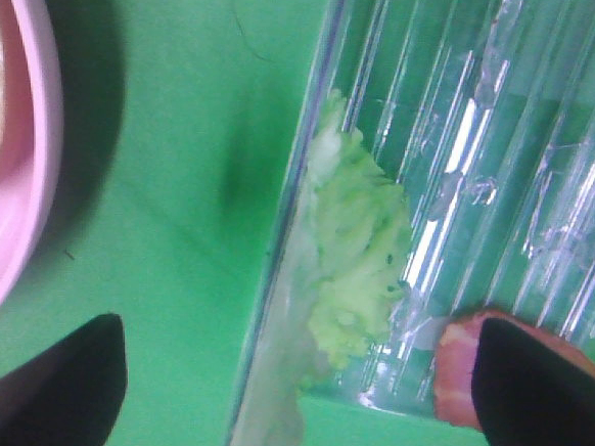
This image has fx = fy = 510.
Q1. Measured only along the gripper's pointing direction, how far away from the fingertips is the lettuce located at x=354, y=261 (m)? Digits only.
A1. 0.06

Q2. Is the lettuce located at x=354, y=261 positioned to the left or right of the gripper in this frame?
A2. right

